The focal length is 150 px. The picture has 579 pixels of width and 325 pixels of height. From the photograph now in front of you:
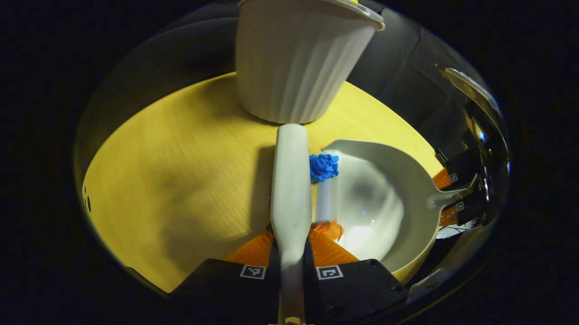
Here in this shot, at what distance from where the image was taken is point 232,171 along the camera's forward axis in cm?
17.7

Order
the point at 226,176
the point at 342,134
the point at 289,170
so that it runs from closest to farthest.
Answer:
the point at 289,170 → the point at 226,176 → the point at 342,134

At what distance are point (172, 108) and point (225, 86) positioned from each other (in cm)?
13.7

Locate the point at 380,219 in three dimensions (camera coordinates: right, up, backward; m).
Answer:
(0.131, -0.087, -0.164)

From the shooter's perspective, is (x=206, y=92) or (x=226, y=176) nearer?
(x=226, y=176)

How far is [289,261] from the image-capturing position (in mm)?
86

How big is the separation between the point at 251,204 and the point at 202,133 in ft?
0.482

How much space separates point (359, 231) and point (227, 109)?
0.997 feet

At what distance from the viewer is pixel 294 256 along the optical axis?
8.9 centimetres

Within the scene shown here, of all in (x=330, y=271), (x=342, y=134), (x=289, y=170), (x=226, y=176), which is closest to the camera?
(x=330, y=271)

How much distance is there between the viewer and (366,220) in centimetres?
16.2

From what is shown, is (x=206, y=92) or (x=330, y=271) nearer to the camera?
(x=330, y=271)

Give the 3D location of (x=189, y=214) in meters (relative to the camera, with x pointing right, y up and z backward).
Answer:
(-0.122, -0.069, -0.138)

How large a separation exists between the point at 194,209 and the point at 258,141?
5.53 inches

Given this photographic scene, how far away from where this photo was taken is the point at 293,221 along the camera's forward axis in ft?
0.340

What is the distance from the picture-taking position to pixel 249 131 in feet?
0.700

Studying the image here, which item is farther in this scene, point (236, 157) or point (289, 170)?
point (236, 157)

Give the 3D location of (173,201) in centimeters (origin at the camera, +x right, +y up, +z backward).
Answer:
(-15.1, -5.3, -13.9)

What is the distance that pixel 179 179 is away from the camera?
0.507ft

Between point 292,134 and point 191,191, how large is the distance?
0.147 meters

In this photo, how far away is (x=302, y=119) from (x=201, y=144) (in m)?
0.159

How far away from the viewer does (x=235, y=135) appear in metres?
0.205

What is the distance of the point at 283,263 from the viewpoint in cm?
8.5
